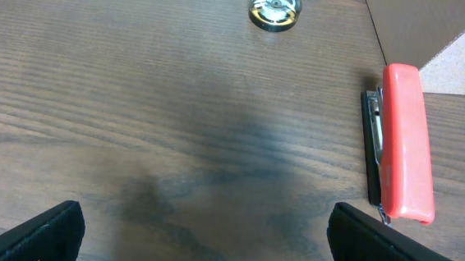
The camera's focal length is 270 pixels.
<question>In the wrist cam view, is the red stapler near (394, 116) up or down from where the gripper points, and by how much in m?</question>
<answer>0.003 metres up</answer>
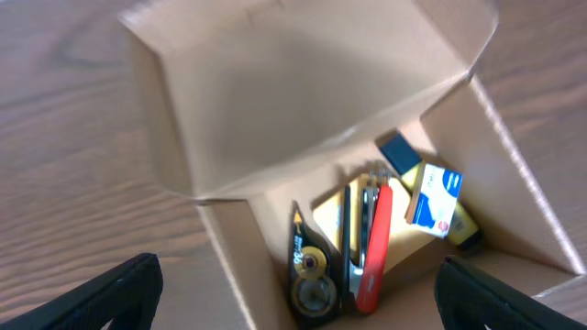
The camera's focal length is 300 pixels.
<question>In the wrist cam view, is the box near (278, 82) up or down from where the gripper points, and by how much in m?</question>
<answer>0.033 metres up</answer>
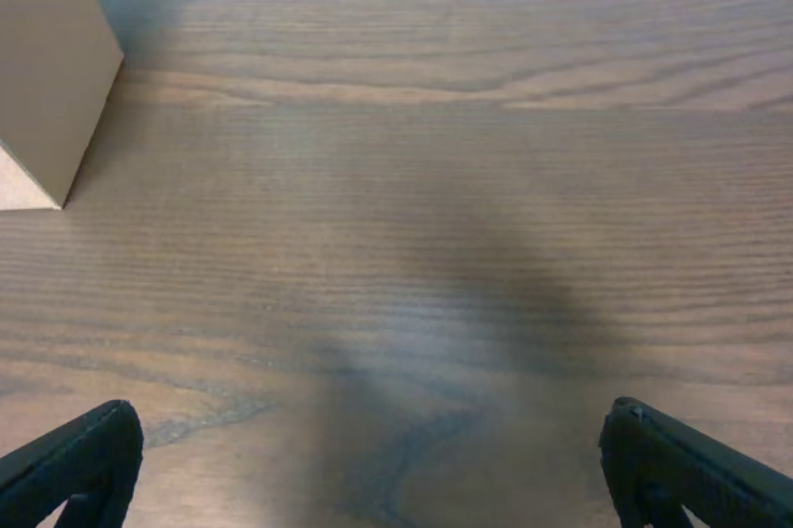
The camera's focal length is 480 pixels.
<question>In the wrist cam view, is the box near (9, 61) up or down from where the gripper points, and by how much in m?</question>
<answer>0.065 metres up</answer>
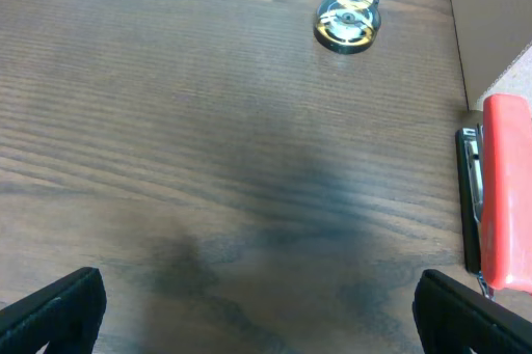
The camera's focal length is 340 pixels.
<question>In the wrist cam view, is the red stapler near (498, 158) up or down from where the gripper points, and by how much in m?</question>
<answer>0.004 metres up</answer>
